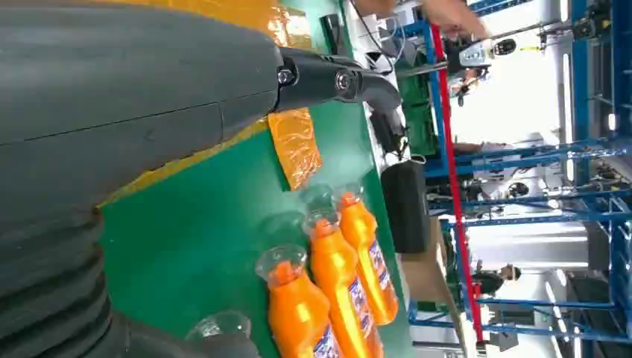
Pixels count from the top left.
Q: Find the distance between the spot at pixel <155, 193> and the camera.
A: It's roughly 0.294 metres from the lens.
Q: Now find how far the spot at pixel <123, 300> is from the spot at pixel <155, 193>.
A: approx 0.094 metres
Q: Range to the spot at pixel <408, 245>?
A: It's 0.993 metres away.
Q: Which one is deeper in the image, the spot at pixel <337, 283> or the spot at pixel <204, 255>?
A: The spot at pixel <337, 283>, by depth.
Q: Depth check: which is nearer the camera, the spot at pixel <215, 271> or the spot at pixel <123, 300>?
A: Closer: the spot at pixel <123, 300>
